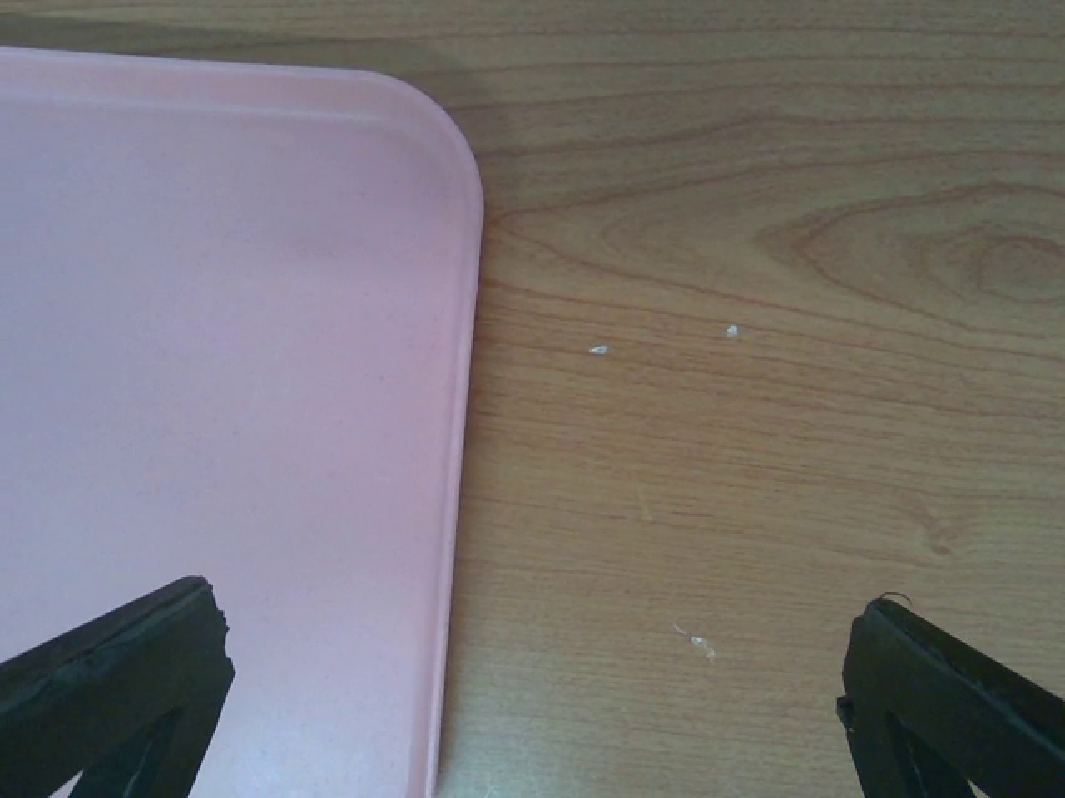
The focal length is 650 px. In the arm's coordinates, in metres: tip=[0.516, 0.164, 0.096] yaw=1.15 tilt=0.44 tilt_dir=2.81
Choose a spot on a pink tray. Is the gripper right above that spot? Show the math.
Pink tray: at (238, 245)
Where the gripper would land: (555, 520)
Error right in the picture: about -0.087 m
Error up in the picture: about 0.074 m
Picture right, in the arm's axes = (cos(yaw), sin(yaw)) = (cos(1.15), sin(1.15)) = (0.408, 0.913)
Picture up, in the arm's axes = (-sin(yaw), cos(yaw)) = (-0.913, 0.408)
Move = error right * picture right + error up * picture up = -0.087 * (0.408, 0.913) + 0.074 * (-0.913, 0.408) = (-0.103, -0.049) m
Target = tip + move = (0.516, 0.164) + (-0.103, -0.049) = (0.413, 0.115) m
Length of the move = sqrt((-0.103)^2 + (-0.049)^2) = 0.114 m
Lined up (within 0.02 m)? 0.114 >= 0.02, so no
